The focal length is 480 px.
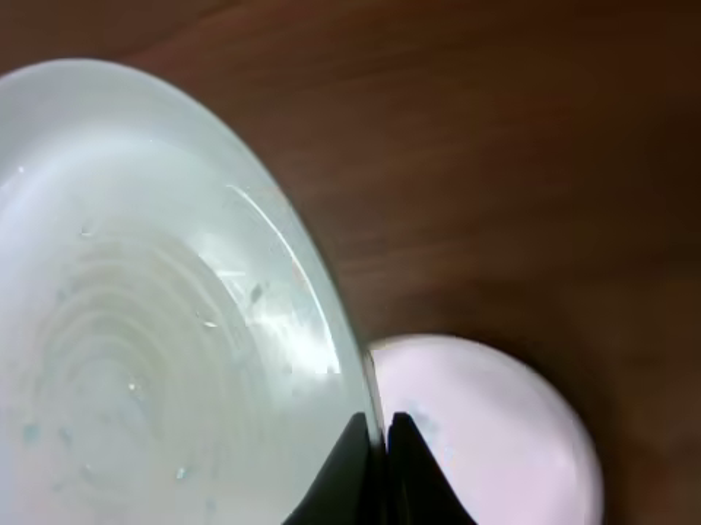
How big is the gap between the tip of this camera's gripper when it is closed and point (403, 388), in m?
0.243

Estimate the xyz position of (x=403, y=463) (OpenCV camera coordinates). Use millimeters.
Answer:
(8, 30, 71)

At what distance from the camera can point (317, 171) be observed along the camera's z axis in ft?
1.201

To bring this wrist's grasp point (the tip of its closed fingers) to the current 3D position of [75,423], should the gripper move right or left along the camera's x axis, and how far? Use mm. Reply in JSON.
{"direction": "left", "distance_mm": 87}

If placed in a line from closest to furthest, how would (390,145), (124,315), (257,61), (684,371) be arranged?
(124,315), (684,371), (390,145), (257,61)

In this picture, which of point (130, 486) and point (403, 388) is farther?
point (403, 388)

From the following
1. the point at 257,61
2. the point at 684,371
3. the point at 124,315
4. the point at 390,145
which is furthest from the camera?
the point at 257,61

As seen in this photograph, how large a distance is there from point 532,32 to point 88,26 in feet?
1.297

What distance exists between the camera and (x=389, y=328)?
0.340m

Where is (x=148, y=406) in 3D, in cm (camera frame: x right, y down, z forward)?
(-5.6, 4.0, 13.6)

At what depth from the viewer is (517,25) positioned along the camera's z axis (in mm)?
317

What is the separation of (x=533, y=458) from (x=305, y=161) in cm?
26.6

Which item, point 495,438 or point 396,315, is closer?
point 495,438

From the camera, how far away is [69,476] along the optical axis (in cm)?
14.5

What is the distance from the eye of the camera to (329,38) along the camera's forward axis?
1.203ft

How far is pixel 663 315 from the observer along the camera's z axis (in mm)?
278

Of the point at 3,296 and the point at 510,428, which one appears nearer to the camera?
the point at 3,296

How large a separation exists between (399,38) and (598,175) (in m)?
0.173

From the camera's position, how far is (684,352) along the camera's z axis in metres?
0.273

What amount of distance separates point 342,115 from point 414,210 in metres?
0.093

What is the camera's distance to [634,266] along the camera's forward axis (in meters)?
0.285

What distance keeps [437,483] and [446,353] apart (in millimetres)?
259

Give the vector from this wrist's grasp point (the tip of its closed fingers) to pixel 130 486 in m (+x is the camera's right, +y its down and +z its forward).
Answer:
(-0.069, 0.030, 0.046)

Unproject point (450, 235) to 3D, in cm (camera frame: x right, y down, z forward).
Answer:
(7.0, -1.9, 32.8)

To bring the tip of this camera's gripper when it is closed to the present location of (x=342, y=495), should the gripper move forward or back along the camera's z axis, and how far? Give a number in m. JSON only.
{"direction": "back", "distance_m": 0.033}

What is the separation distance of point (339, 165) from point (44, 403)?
0.256 meters

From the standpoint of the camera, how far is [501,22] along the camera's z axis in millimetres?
321
